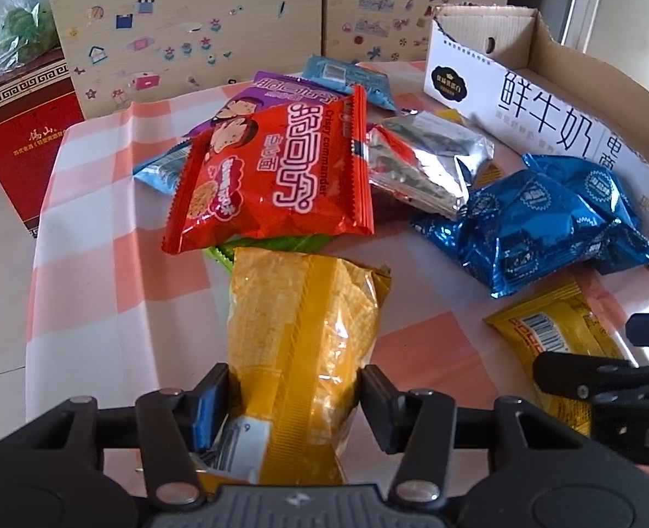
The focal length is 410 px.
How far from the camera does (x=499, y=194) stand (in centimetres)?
19.3

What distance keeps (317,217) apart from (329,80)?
0.185m

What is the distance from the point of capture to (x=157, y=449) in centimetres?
6.7

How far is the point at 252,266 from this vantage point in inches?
5.60

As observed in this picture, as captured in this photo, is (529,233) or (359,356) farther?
(529,233)

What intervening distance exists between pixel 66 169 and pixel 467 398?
1.069ft

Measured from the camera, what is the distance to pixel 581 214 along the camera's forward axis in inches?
6.95

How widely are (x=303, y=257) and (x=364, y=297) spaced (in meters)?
0.026

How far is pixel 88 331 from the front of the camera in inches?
7.19

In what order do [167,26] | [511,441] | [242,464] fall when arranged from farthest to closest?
[167,26], [242,464], [511,441]

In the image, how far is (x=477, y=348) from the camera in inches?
7.31

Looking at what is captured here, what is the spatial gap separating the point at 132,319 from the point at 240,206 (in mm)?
81

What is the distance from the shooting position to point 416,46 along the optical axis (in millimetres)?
440

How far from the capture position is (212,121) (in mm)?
264

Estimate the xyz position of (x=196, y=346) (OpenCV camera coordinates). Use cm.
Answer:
(-6.0, 3.8, 18.1)

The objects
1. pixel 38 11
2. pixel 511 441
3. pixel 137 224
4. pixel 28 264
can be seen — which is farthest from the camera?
pixel 28 264

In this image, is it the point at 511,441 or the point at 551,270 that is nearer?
the point at 511,441

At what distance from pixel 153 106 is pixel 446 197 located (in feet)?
0.981

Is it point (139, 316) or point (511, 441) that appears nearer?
point (511, 441)

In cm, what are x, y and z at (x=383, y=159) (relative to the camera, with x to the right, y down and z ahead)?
(3.2, -5.5, 21.1)

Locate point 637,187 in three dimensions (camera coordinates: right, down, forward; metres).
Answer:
(0.209, -0.052, 0.208)

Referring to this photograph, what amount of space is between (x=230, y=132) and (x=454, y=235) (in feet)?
0.428

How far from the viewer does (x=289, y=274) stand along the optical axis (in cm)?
13.8
